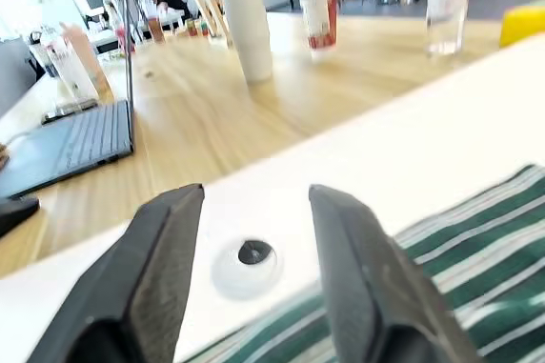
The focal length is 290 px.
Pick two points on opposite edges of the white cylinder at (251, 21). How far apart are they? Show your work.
Physical size ≈ 6.8 cm
Opposite edges: (229, 28), (266, 18)
Size in the image = √((266 − 229)² + (28 − 18)²) = 38 px
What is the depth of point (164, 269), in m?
0.066
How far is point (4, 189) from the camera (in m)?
0.423
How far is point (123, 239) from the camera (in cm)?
6.6
